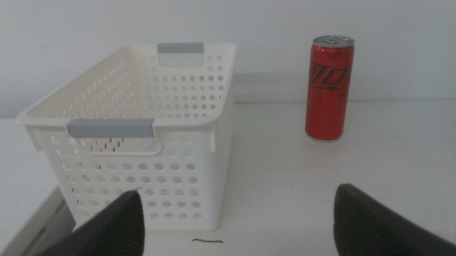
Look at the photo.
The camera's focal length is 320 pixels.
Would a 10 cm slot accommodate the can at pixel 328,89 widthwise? Yes
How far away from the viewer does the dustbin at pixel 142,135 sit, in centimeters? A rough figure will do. It's roughly 26 cm from the lens.
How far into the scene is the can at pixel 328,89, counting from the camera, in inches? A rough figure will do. 17 in or so.
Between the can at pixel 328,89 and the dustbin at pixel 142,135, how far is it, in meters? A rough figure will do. approx 0.28 m
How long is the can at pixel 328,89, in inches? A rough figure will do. Estimated 6 in.
